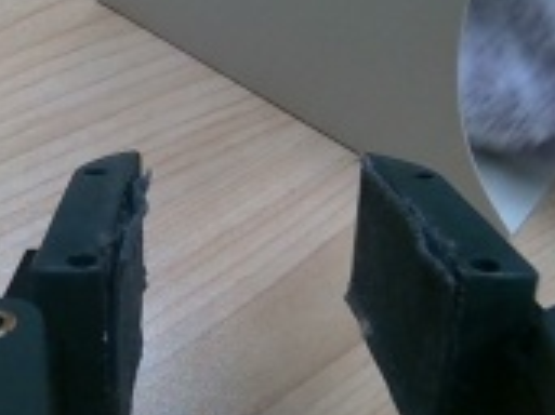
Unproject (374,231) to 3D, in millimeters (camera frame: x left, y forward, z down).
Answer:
(-13, 99, 3)

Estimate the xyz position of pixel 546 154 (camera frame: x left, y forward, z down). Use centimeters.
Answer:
(-6.2, 17.4, -1.3)

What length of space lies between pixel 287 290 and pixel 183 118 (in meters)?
0.06

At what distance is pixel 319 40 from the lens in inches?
6.71

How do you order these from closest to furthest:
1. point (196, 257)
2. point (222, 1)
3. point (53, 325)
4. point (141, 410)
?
point (53, 325), point (141, 410), point (196, 257), point (222, 1)

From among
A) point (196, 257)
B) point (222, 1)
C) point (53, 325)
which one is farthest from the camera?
point (222, 1)

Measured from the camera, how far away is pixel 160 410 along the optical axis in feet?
0.43

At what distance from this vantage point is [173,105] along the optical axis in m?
0.19

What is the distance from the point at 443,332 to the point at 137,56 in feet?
0.47

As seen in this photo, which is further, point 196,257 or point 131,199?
point 196,257

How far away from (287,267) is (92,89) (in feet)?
0.24

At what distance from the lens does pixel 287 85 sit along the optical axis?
0.608 ft

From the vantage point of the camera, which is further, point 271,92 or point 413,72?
point 271,92

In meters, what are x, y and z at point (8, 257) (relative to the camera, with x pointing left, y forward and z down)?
(0.059, 0.148, 0.011)

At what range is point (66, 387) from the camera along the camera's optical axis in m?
0.07

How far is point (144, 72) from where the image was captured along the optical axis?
0.633ft

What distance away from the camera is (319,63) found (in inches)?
6.87

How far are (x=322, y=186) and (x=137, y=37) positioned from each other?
0.243 ft

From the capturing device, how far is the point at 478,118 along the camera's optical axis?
0.17 metres

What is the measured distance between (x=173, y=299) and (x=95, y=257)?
0.08m

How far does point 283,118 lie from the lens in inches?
7.45

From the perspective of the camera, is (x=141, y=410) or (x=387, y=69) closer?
(x=141, y=410)

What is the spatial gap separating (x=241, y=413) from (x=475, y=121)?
87mm
